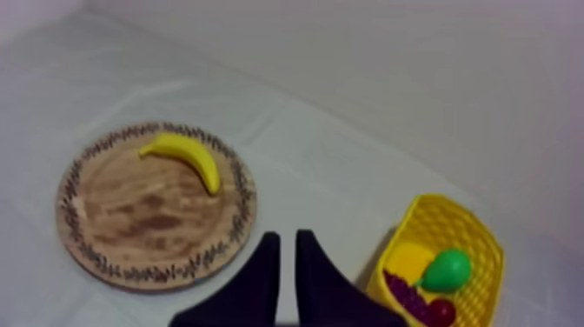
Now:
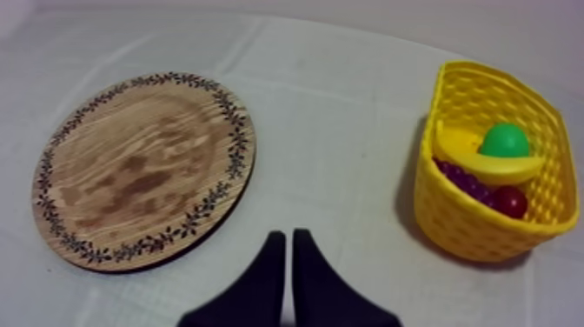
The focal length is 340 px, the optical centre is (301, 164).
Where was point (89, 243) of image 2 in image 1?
[103, 256]
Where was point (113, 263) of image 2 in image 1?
[122, 280]
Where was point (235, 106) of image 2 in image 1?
[246, 180]
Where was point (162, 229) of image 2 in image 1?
[167, 264]
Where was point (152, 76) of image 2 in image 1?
[182, 128]
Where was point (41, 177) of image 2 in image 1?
[68, 184]
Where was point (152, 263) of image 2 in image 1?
[155, 288]
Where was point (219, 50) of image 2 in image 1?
[243, 120]
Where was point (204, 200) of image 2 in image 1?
[206, 252]
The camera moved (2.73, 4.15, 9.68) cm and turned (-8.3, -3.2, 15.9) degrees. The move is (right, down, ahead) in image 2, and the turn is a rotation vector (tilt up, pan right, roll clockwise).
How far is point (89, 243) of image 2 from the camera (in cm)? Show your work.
Match in image 1: (103, 256)
Lens distortion: too large to triangulate
Estimated depth: about 29.8 cm
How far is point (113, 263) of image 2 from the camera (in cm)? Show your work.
Match in image 1: (122, 280)
Lens distortion: too large to triangulate
Estimated depth: about 28.4 cm
